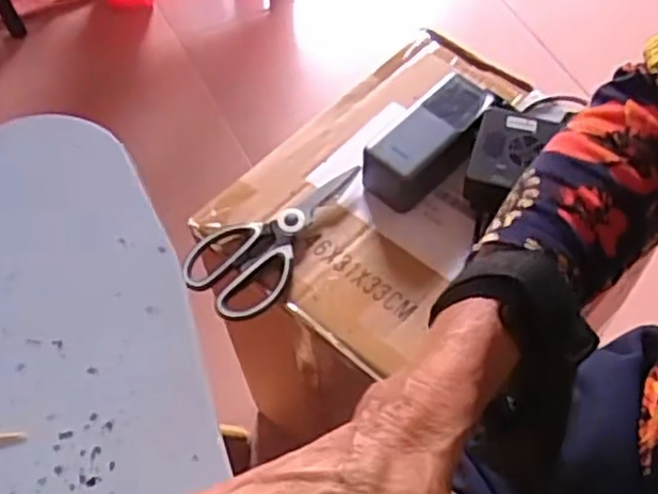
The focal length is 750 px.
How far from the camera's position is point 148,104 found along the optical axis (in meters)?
1.653

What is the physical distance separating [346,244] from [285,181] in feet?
0.294

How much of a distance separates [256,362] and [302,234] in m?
0.416

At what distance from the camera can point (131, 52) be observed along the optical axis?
164.5cm

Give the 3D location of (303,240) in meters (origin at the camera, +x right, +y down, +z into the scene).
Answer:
(-0.022, -0.005, 0.662)

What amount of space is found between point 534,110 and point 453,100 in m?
0.105

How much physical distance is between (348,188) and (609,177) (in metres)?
0.394

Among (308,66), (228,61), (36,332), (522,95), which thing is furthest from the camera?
(308,66)

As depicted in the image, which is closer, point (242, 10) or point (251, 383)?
point (251, 383)

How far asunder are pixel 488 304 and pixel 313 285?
37.1cm

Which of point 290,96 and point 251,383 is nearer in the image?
point 251,383

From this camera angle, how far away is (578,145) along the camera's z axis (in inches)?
12.73

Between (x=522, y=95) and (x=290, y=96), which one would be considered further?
(x=290, y=96)

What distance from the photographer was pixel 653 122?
1.042ft

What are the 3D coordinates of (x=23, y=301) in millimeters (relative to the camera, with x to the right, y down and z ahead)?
(-138, 26, 351)

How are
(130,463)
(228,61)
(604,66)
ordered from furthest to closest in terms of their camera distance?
(604,66), (228,61), (130,463)

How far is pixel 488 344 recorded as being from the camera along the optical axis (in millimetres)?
262

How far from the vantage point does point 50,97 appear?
1.585 metres

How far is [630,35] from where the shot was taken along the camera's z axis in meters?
2.257

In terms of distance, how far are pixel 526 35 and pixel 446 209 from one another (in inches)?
65.98

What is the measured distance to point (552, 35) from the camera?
2.189m

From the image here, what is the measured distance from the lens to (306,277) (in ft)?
2.099

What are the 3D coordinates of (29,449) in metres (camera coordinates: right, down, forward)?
(-0.124, 0.084, 0.312)
